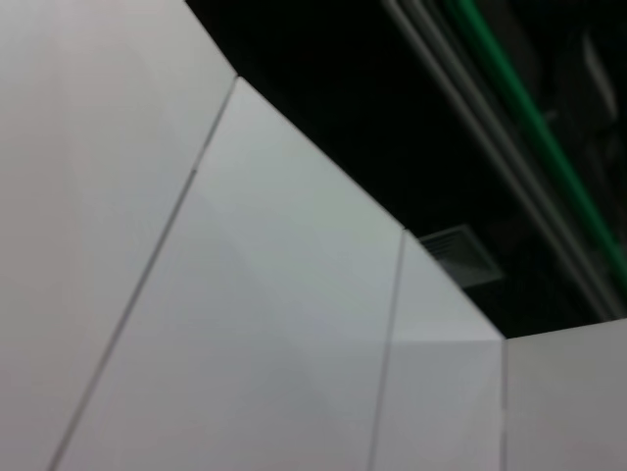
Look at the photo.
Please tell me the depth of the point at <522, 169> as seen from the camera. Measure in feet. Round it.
8 ft
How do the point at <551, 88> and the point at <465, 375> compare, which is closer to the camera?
the point at <465, 375>
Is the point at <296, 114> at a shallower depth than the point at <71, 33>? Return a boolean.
false
